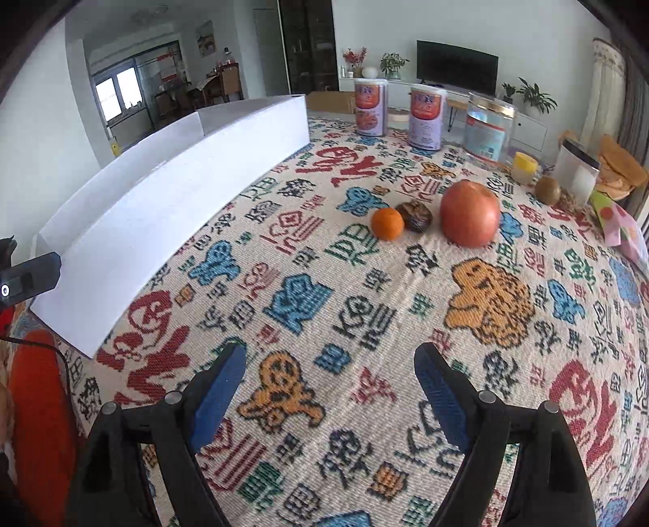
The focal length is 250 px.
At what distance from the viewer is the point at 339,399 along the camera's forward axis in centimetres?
14.9

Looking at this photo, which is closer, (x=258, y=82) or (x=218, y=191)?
(x=218, y=191)

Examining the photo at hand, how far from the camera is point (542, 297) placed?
0.585ft

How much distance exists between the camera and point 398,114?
201.3 cm

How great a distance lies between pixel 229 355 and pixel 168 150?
1.861ft

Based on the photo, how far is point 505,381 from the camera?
0.14m

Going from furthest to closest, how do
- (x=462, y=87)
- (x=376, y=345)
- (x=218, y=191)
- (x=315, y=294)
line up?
(x=462, y=87) > (x=218, y=191) > (x=315, y=294) > (x=376, y=345)

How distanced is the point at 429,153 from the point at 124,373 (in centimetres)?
51.8

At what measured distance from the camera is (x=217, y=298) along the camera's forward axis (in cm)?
21.0

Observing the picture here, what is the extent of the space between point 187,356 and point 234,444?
82 millimetres

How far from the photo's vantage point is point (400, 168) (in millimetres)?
336

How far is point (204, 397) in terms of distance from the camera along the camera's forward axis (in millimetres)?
69

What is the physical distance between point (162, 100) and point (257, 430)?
5.62 metres

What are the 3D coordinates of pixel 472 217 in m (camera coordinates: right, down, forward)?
(0.132, -0.056, 0.196)

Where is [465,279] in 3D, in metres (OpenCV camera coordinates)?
(0.124, 0.000, 0.201)

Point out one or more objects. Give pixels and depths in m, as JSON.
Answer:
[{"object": "worktop", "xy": [365, 308], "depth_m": 0.192}, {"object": "apple", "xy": [469, 213], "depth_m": 0.196}]

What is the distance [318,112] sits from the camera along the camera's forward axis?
2.45m

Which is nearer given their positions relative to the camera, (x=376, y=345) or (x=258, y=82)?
(x=376, y=345)
